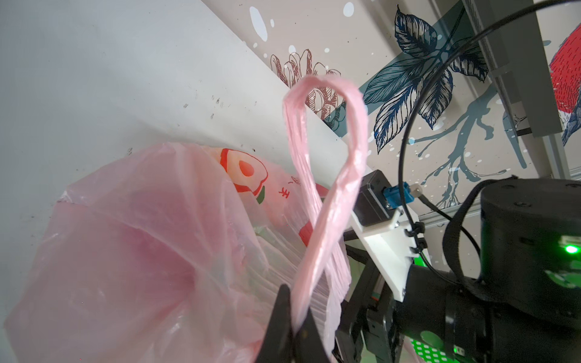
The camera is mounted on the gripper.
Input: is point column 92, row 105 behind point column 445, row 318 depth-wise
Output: Yes.
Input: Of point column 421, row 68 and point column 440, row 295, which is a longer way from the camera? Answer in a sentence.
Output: My answer is point column 421, row 68.
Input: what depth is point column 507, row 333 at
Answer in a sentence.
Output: The camera is 5.3 inches from point column 507, row 333.
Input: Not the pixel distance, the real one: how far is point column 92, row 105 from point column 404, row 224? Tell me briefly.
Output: Approximately 13.3 inches.
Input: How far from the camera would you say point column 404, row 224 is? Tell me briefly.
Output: 6.9 inches, roughly.
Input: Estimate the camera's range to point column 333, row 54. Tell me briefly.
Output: 19.6 inches from the camera.
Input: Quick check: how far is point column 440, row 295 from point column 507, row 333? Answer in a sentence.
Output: I get 1.5 inches.
